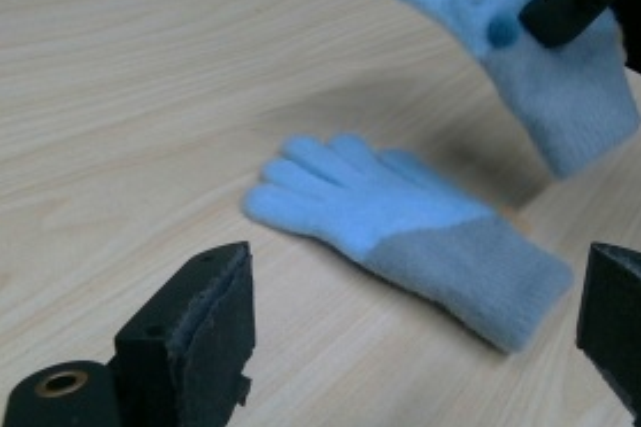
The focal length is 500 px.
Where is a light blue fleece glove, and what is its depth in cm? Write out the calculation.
Position in the image: (359, 198)
Opposite edges: (279, 158), (551, 302)
Size in pixels = √((551 - 279)² + (302 - 158)²) = 308 px
True size ≈ 12.7 cm
Depth = focal length · true size / size in pixels = 500 · 12.7 / 308 = 20.6 cm
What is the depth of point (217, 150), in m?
0.224
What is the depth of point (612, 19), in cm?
21.0
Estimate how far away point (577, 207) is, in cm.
26.0
